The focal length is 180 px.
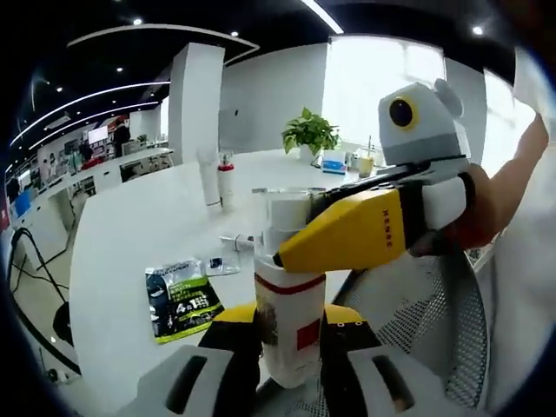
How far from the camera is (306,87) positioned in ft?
7.386

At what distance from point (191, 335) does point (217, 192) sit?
0.352 m

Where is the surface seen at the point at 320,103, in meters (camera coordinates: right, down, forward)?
(0.492, -1.705, 2.277)

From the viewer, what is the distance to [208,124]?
248.3cm

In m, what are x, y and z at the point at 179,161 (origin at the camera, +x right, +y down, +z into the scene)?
(-1.694, -0.928, 2.437)

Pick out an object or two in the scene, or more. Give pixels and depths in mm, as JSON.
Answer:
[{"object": "white bottle", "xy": [292, 326], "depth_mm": 73}, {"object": "white table", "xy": [130, 234], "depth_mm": 344}]

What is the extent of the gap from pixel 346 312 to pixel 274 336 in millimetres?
40

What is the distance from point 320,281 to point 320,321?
1.00 inches

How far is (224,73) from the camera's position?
280.9 centimetres

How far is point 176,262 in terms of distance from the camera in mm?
297

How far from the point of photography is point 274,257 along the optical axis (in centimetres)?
6.1

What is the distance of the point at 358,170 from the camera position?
3.443 ft

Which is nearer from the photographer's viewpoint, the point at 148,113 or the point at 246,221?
the point at 246,221

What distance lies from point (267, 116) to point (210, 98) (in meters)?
1.024

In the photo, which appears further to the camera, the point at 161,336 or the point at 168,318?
the point at 168,318

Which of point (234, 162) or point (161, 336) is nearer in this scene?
point (161, 336)

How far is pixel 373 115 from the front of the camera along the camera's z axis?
1983 millimetres

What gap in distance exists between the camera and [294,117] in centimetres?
256.0
